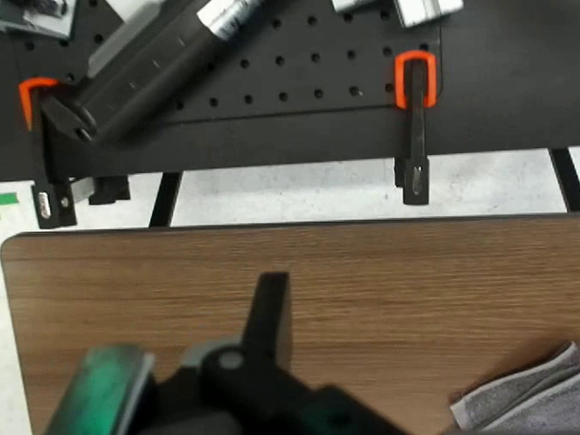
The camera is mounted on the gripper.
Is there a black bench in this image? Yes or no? yes
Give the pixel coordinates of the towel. [564, 400]
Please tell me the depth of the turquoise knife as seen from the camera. This image doesn't seem to have a turquoise knife in it.
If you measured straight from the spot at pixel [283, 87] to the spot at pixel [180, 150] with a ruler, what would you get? ~95 millimetres
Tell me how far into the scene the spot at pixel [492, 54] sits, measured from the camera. ~445 millimetres
